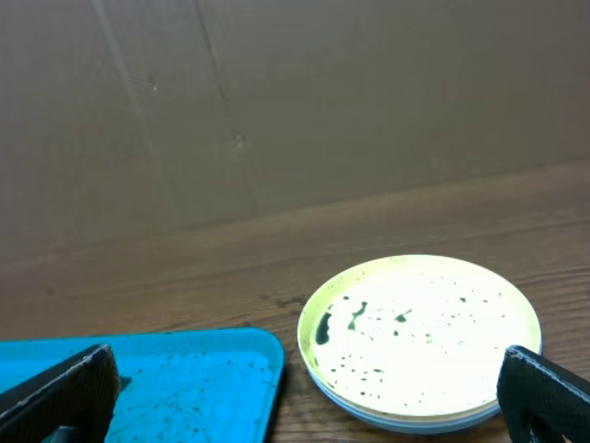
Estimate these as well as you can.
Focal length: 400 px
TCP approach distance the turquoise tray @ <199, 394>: 0.17m
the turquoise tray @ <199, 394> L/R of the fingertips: left
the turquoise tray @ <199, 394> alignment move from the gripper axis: left: 0.09m, then down: 0.20m
